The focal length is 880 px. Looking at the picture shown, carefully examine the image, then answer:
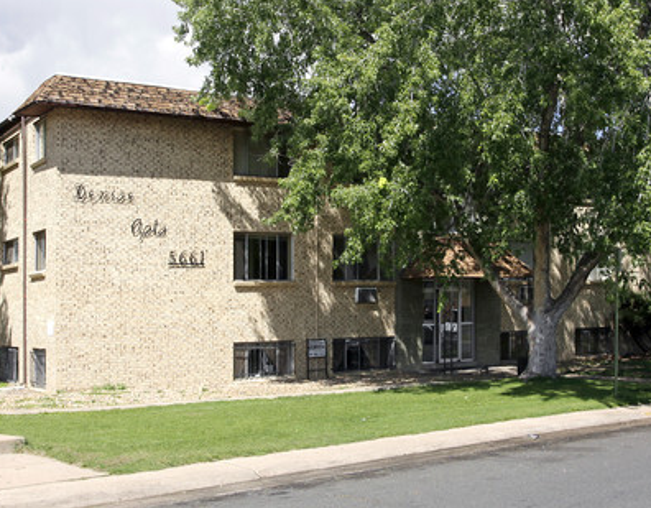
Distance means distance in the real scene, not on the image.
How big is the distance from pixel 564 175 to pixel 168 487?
11398mm

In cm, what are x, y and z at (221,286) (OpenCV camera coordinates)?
(-273, 86, 2313)

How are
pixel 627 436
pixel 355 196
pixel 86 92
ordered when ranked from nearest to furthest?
pixel 627 436 < pixel 355 196 < pixel 86 92

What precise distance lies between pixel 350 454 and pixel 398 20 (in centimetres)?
1013

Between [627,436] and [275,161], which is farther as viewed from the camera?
[275,161]

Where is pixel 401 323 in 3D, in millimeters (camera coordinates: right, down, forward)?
(2267, 2048, 26320)

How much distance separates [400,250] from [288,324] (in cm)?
514

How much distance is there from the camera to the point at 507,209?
716 inches

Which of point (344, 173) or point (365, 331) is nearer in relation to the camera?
point (344, 173)

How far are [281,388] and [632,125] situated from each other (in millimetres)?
10540

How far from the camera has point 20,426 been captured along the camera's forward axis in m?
14.5

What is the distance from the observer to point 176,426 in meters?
14.5

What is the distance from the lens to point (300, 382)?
77.0 feet

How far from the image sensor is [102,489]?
954 centimetres

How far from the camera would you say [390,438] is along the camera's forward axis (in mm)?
13003

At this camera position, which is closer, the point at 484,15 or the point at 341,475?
the point at 341,475

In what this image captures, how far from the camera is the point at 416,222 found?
18.8 meters

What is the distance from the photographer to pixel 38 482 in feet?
32.0

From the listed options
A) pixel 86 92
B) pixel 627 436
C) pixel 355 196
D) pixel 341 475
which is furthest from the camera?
pixel 86 92

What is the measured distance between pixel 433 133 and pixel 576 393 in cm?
611

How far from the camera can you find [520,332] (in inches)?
1144

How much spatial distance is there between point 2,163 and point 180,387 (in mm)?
9307

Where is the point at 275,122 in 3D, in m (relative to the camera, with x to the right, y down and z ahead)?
(-1.25, -3.28, 21.98)
